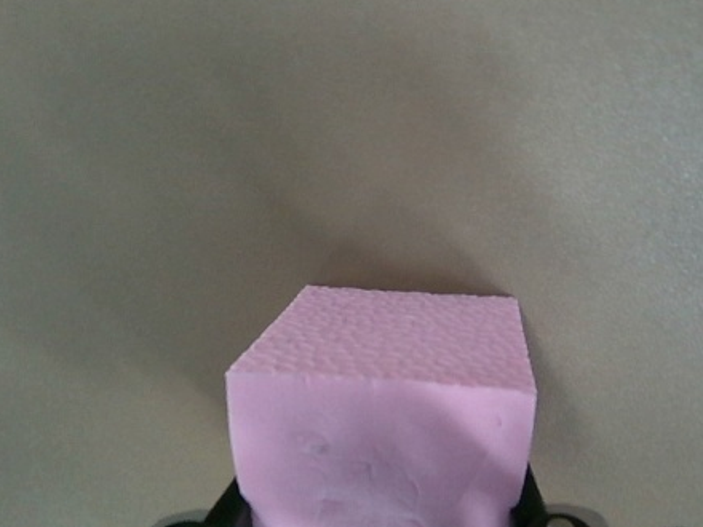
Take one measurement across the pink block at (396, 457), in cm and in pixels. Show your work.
Physical span ≈ 5.7 cm
Edge pixels: (234, 457), (526, 457)
Span in the image = 526 − 234 = 292 px
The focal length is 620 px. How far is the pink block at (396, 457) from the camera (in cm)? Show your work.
Distance from the camera = focal length × physical span / span in the image = 620 × 5.7 / 292 = 12.1 cm
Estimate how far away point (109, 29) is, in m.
0.160
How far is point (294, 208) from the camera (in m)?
0.167
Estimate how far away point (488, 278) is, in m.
0.167
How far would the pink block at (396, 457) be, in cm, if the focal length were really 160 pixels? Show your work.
Distance from the camera = focal length × physical span / span in the image = 160 × 5.7 / 292 = 3.1 cm
